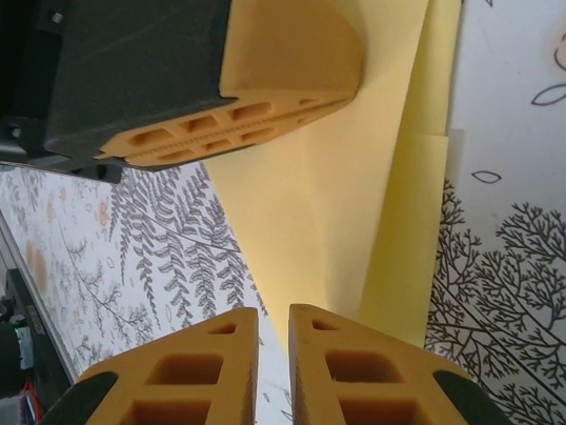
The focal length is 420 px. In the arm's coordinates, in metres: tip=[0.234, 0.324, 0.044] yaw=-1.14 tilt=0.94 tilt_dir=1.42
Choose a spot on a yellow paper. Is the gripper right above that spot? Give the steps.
Yellow paper: at (302, 195)
Spot straight below the gripper: (336, 306)
Offset right in the picture: about -0.010 m
Offset up in the picture: about 0.029 m
Picture right, in the arm's axes = (cos(yaw), sin(yaw)) = (cos(-1.14), sin(-1.14)) = (0.418, -0.909)
Picture up, in the arm's axes = (-sin(yaw), cos(yaw)) = (0.909, 0.418)
Move = offset right * picture right + offset up * picture up = -0.010 * (0.418, -0.909) + 0.029 * (0.909, 0.418) = (0.022, 0.021) m
Target = tip + move = (0.234, 0.324) + (0.022, 0.021) = (0.256, 0.345) m
Distance to move = sqrt(0.022^2 + 0.021^2) = 0.030 m
Lined up (within 0.02 m)? 0.030 >= 0.02, so no
